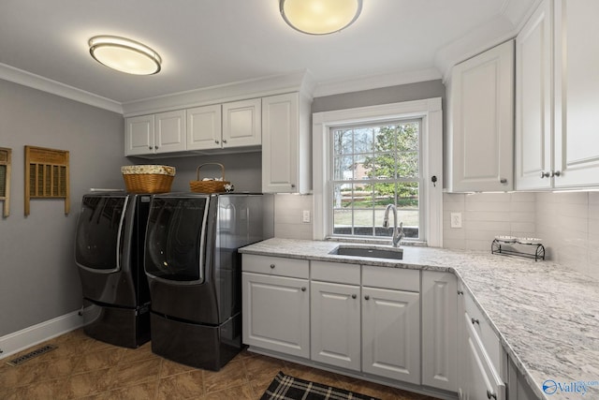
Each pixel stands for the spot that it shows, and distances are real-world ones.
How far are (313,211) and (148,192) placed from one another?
5.27 feet

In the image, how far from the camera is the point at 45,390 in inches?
71.9

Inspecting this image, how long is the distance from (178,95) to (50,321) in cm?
247

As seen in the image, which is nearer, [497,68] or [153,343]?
[497,68]

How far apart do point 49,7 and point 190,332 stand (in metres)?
2.26

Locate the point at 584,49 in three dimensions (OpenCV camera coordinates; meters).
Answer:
(1.06, -0.56, 0.99)

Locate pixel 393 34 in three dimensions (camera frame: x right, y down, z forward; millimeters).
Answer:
(616, -1085, 1736)

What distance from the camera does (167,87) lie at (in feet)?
8.39

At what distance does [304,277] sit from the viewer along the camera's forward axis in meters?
2.00

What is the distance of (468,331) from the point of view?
52.5 inches

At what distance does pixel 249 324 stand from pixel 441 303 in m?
1.45

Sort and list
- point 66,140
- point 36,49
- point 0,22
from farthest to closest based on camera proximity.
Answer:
point 66,140
point 36,49
point 0,22

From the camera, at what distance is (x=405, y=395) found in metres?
1.76

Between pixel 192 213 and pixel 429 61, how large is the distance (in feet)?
7.18

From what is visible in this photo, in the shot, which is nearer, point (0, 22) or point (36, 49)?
point (0, 22)

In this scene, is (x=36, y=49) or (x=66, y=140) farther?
(x=66, y=140)

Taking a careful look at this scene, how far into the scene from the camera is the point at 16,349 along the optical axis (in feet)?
7.36

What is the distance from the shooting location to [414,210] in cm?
243

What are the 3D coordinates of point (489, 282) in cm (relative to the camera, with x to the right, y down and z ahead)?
(96, 41, 134)

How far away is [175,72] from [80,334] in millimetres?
2624

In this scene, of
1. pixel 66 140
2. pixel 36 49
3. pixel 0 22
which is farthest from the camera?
pixel 66 140

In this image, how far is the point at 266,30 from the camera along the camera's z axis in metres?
1.69

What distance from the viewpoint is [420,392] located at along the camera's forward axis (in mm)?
1774
